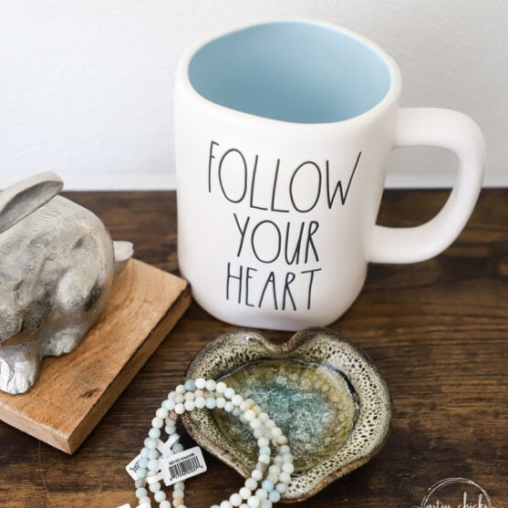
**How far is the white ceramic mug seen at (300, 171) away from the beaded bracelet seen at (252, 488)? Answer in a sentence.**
Measured point to point, the white ceramic mug seen at (300, 171) and the beaded bracelet seen at (252, 488) are 13.2 centimeters apart.

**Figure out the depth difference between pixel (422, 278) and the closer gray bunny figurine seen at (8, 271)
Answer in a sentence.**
The additional distance from the camera to pixel (422, 278), beyond the gray bunny figurine seen at (8, 271), is 10.7 centimeters.

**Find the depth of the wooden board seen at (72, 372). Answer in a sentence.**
From the lens, the wooden board seen at (72, 372) is about 50.3 centimeters away.

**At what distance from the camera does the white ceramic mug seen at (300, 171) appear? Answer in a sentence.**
The depth of the white ceramic mug seen at (300, 171) is 46.2 centimeters.

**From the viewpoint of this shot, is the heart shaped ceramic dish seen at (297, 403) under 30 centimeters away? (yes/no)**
no

